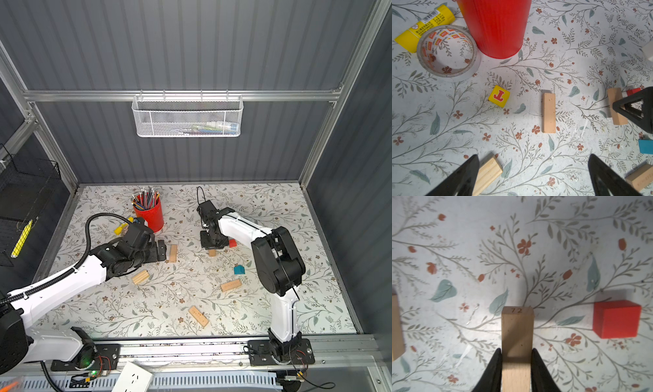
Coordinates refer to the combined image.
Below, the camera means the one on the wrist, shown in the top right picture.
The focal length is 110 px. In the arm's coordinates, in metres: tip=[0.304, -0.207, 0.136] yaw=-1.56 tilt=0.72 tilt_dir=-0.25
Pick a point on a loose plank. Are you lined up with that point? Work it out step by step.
Loose plank: at (548, 112)
Spot straight below the gripper: (517, 141)
Offset right in the picture ≈ 0.059 m
Offset up in the picture ≈ 0.051 m
Picture right, in the arm's axes = (cos(yaw), sin(yaw)) = (cos(-1.56), sin(-1.56)) = (0.011, -1.000)
Picture up, in the arm's axes = (-sin(yaw), cos(yaw)) = (1.000, 0.011)
Move = offset right * picture right + offset up * picture up = 0.059 * (0.011, -1.000) + 0.051 * (1.000, 0.011) = (0.052, -0.058) m
New position = tip + move = (0.304, -0.207) + (0.052, -0.058) = (0.356, -0.265) m
Distance to move = sqrt(0.052^2 + (-0.058)^2) = 0.078 m
Lined up (within 0.02 m)? 0.078 >= 0.02, so no
